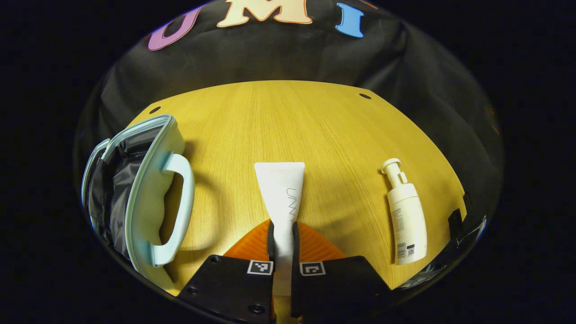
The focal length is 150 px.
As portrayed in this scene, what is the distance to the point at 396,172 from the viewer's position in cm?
16.2

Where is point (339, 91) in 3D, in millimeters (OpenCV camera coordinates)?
(192, -307, 436)

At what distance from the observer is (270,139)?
23.0 centimetres

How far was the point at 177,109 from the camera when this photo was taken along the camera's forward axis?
0.324 metres

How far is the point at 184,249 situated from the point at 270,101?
377mm

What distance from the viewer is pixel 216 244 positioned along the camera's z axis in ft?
0.392

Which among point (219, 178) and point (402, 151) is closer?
point (219, 178)

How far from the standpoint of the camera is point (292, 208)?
132mm

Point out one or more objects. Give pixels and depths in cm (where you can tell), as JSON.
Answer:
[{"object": "white pump bottle", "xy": [406, 216]}, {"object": "open suitcase", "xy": [148, 189]}, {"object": "wooden table", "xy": [315, 126], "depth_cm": 26.1}, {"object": "curved handle", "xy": [188, 202], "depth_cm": 9.1}]

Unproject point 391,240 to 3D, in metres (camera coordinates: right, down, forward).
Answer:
(0.134, 0.110, 0.124)

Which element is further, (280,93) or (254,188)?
(280,93)

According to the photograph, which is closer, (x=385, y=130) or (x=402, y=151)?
(x=402, y=151)

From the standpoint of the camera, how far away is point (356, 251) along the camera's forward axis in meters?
0.120

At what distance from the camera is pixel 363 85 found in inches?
21.57

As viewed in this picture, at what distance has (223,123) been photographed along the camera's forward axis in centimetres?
25.9

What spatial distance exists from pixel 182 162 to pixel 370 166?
0.845 feet

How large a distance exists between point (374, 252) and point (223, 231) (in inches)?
6.96

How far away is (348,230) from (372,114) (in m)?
0.357
